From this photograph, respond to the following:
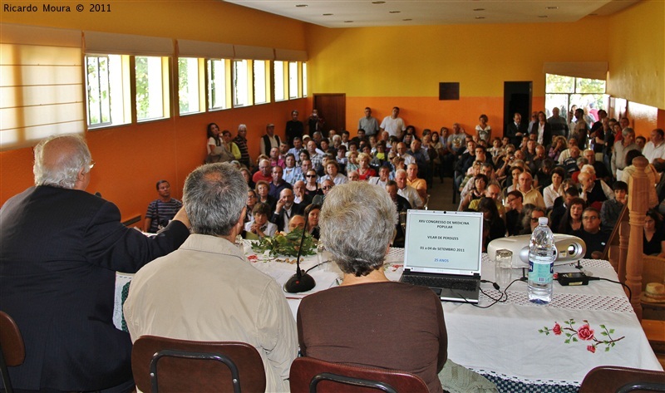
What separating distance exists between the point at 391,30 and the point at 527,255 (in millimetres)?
13292

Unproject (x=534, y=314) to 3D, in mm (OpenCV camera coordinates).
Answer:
(714, 418, 2355)

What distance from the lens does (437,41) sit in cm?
1514

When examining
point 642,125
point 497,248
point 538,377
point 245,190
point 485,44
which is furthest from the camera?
point 485,44

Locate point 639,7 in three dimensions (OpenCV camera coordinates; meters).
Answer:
(5.24, -3.23, 11.34)

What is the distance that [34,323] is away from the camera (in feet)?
6.84

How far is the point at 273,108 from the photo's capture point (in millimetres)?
13953

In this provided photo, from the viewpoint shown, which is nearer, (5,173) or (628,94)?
(5,173)

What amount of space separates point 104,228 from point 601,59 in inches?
566

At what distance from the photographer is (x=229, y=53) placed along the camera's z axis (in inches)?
447

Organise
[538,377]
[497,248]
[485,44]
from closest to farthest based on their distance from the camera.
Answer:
[538,377]
[497,248]
[485,44]

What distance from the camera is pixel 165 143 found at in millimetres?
9328

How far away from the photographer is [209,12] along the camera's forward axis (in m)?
10.7

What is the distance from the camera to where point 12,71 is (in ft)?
20.2

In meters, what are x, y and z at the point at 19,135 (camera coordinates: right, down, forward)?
(-2.95, -0.58, 6.27)

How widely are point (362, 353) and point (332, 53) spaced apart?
48.4 ft

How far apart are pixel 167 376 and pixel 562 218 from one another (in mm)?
4410

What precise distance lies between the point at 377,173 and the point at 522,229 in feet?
11.8

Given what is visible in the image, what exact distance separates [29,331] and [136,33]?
23.3 feet

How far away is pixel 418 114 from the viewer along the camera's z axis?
1545cm

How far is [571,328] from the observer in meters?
2.29

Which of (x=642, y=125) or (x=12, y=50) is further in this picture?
(x=642, y=125)

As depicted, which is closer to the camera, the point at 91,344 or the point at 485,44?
the point at 91,344
